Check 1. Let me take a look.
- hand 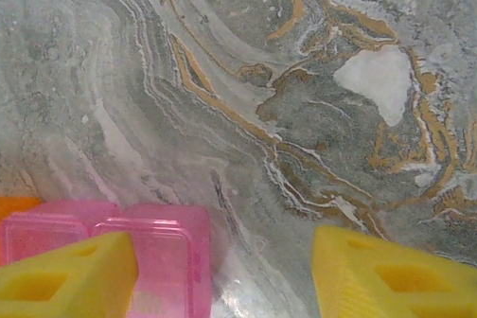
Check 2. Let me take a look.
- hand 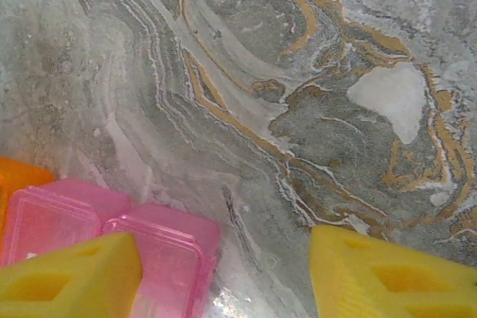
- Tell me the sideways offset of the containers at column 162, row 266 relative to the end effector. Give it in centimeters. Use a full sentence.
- Relative to the jaws, the side-to-side position of the containers at column 162, row 266 is 1.6 cm left.
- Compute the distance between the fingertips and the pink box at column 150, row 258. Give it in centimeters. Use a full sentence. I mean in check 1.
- The distance from the fingertips to the pink box at column 150, row 258 is 2.0 cm.
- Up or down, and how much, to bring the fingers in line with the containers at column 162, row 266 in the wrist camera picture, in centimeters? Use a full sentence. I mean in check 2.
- The TCP, moving up or down in the tool frame to center on the containers at column 162, row 266, needs to go 0.7 cm down.
